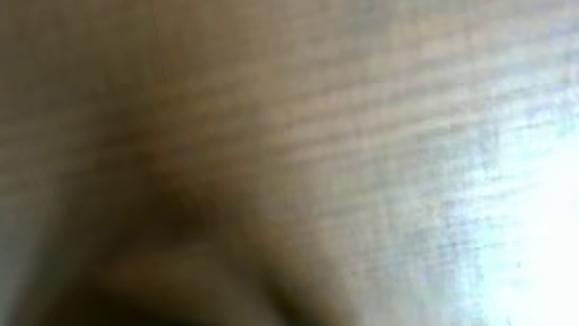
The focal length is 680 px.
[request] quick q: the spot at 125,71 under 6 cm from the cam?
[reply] No
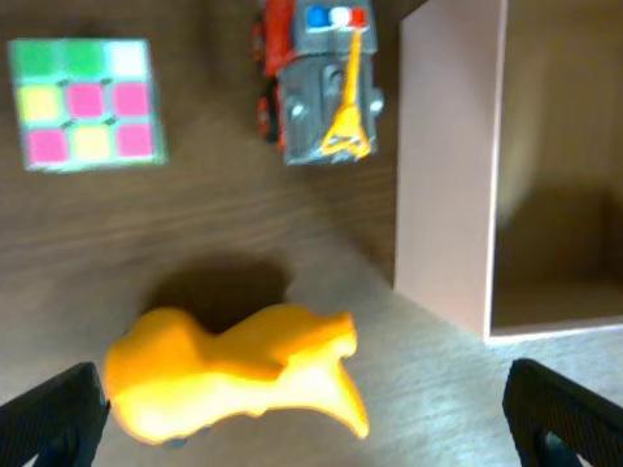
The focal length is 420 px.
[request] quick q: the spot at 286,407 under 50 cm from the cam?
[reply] Yes
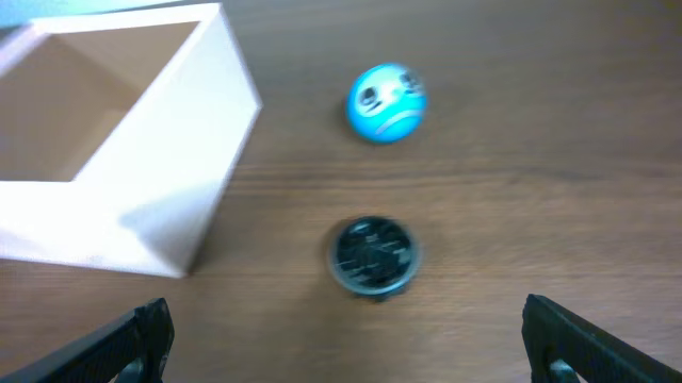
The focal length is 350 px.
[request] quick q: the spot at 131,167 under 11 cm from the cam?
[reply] No
